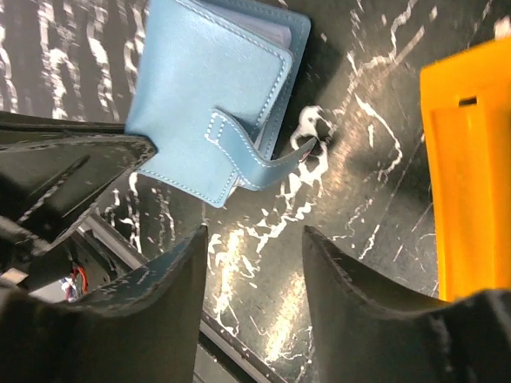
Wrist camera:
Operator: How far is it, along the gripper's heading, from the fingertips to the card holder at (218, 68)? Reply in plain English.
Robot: Counting only the direction the gripper points, the card holder at (218, 68) is ahead of the jaw tips by 6.8 cm.
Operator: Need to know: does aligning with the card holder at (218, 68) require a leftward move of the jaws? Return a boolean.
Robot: true
